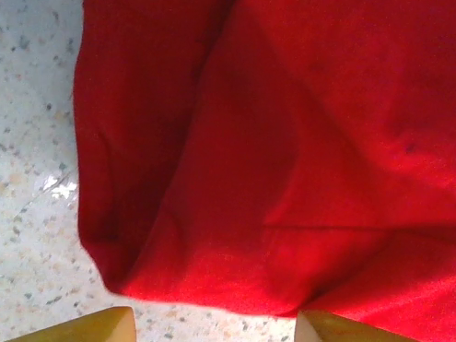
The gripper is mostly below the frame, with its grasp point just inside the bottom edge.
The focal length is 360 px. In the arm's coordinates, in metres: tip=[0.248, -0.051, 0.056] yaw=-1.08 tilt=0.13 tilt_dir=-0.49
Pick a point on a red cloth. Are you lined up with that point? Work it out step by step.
Red cloth: pixel (289, 135)
Going straight down, the gripper lands at: (205, 269)
Offset right in the picture ≈ 0.028 m
Offset up in the picture ≈ 0.041 m
Picture right, in the arm's axes = (cos(yaw), sin(yaw)) = (cos(-1.08), sin(-1.08)) = (0.471, -0.882)
Picture up, in the arm's axes = (-sin(yaw), cos(yaw)) = (0.882, 0.471)
Move = offset right × picture right + offset up × picture up = 0.028 × (0.471, -0.882) + 0.041 × (0.882, 0.471) = (0.049, -0.005) m
New position = tip + move = (0.248, -0.051) + (0.049, -0.005) = (0.297, -0.056) m
Length of the move = √(0.049² + (-0.005)²) = 0.049 m
Lined up (within 0.02 m)? 0.049 ≥ 0.02, so no
